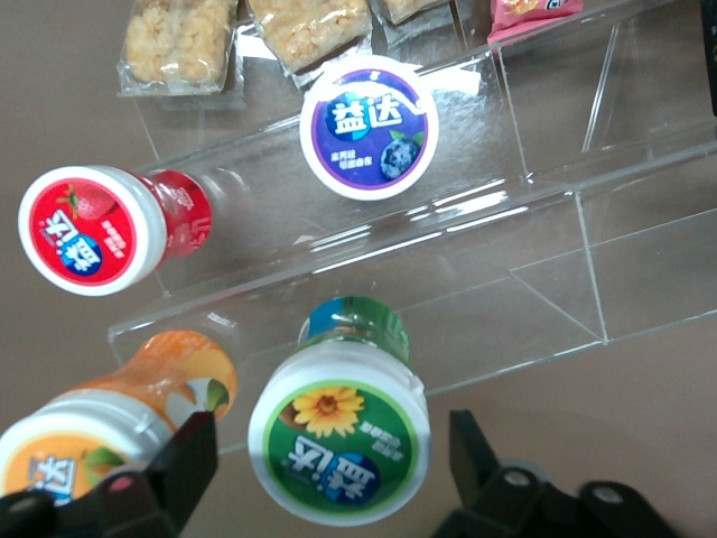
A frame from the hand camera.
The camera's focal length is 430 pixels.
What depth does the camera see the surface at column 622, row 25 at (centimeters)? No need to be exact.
31 centimeters.

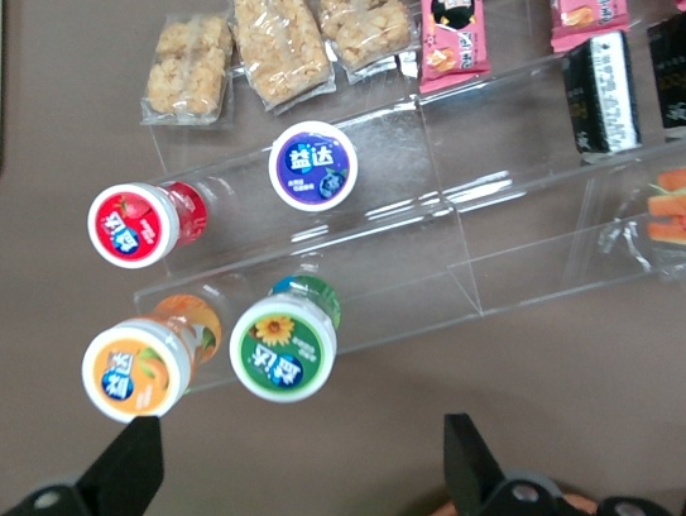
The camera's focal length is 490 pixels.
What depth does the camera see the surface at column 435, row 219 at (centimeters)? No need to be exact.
32 centimeters.

